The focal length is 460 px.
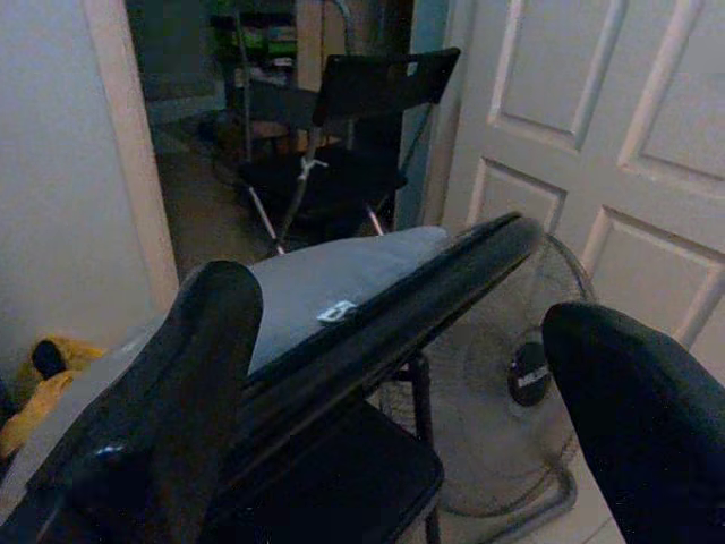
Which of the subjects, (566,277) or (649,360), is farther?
(566,277)

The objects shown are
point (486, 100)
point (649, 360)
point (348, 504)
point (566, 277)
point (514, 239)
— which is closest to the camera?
point (649, 360)

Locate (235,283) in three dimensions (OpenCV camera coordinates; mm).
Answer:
(-26, 3, 92)

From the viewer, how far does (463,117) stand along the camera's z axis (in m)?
1.026

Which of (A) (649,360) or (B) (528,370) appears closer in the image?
(A) (649,360)

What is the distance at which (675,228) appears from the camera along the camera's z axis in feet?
2.452

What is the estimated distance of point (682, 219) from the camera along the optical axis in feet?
2.415

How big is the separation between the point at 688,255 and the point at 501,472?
1.506 feet

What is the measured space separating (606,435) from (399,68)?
2.843 ft

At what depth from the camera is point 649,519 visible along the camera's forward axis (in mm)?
69

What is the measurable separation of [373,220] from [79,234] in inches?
27.40

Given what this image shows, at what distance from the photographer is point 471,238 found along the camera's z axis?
0.736 ft

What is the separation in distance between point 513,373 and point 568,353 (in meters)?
0.572

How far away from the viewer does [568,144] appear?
0.853 meters

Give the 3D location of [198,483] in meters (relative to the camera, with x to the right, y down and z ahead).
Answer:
(-0.025, 0.032, 0.069)

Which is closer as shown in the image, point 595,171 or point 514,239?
point 514,239

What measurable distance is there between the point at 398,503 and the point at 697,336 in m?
0.607

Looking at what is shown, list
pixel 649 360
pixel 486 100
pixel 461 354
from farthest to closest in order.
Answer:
pixel 486 100, pixel 461 354, pixel 649 360

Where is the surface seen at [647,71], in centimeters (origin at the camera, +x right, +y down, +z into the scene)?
(43.7, -30.9, 72.2)

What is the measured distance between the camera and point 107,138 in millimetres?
704

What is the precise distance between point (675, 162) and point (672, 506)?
81.6cm

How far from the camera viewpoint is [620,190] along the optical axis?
80.3 cm

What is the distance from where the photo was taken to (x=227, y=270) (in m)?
0.094
